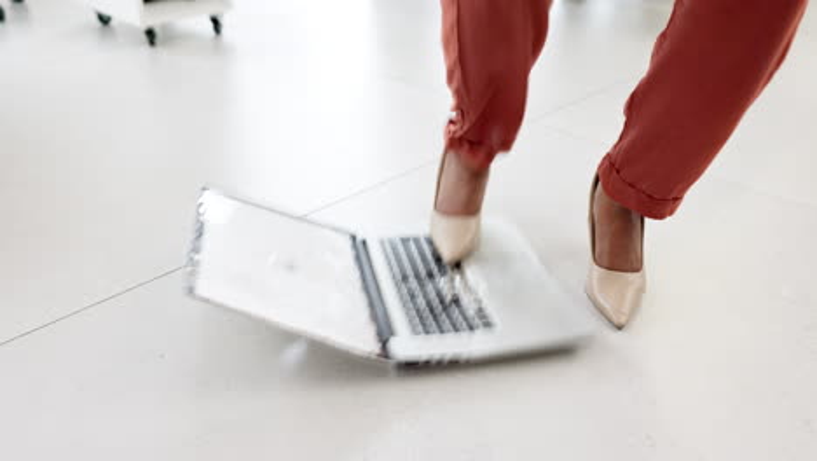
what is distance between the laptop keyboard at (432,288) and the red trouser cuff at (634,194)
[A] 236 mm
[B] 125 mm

A

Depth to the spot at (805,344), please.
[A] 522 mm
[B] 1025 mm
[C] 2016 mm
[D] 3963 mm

B

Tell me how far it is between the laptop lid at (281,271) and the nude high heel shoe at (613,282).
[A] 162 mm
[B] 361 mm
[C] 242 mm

B

